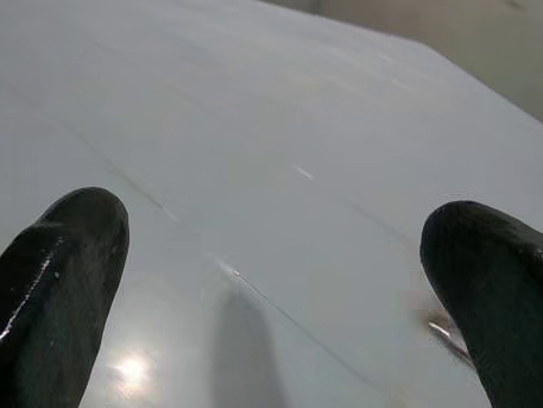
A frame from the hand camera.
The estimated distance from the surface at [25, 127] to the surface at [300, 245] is 15.3cm.
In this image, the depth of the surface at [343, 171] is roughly 31.6cm.
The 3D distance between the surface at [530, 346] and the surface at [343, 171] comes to 24.7cm.
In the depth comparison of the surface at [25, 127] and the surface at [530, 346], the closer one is the surface at [530, 346].
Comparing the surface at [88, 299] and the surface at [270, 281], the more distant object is the surface at [270, 281].
